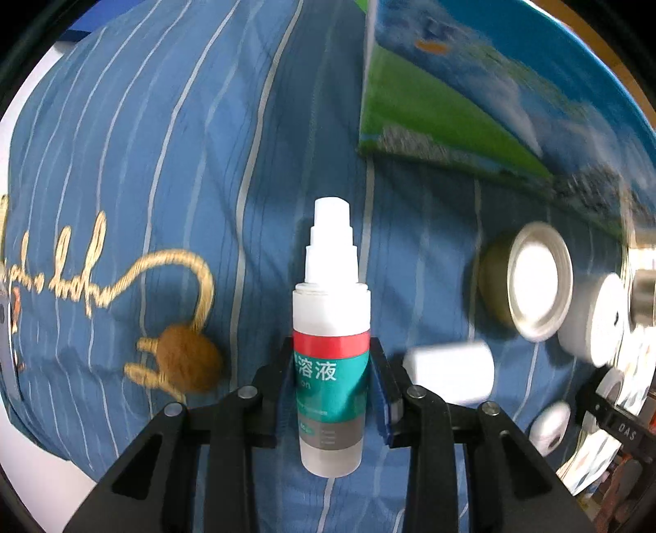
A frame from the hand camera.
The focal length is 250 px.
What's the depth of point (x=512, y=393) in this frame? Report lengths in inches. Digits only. 5.2
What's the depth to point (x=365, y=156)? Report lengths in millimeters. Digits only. 125
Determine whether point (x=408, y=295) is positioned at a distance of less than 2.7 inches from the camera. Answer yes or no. No
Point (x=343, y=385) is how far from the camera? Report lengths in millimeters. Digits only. 91
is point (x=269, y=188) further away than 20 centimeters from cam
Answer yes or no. No
